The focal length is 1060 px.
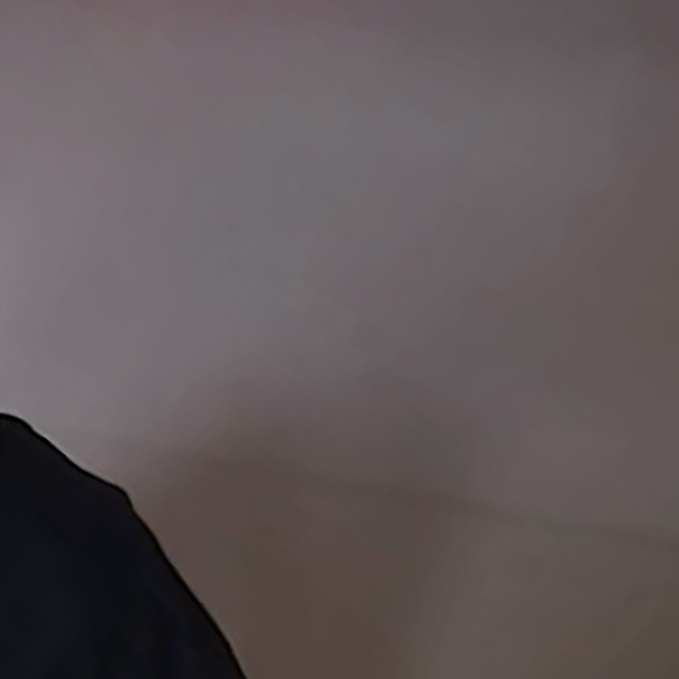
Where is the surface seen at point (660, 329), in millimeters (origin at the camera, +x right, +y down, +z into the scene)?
(536, -16, 1848)

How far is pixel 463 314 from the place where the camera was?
6.385 feet

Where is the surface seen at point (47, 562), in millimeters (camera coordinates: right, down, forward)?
(-105, 80, 371)

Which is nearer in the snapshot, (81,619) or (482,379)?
(81,619)

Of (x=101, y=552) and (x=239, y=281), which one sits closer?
(x=101, y=552)

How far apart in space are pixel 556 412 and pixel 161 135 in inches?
37.75

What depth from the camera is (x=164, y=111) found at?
215.7cm

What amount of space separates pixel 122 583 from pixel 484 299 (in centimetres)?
158.8

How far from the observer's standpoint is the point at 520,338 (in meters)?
1.92

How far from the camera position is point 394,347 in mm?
2010

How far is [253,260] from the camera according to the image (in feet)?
7.04

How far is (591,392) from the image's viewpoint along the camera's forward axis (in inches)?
75.10

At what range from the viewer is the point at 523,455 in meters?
1.88

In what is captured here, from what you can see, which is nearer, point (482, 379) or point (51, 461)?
point (51, 461)

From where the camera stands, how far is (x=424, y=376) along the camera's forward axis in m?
1.97

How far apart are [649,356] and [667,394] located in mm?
103

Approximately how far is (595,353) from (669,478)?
239mm

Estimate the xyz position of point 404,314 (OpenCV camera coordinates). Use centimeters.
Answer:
(12.1, -4.6, 201.0)

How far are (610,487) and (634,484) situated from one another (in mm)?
43

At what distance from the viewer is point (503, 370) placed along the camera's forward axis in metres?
1.91

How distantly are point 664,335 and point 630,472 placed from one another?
0.25 metres
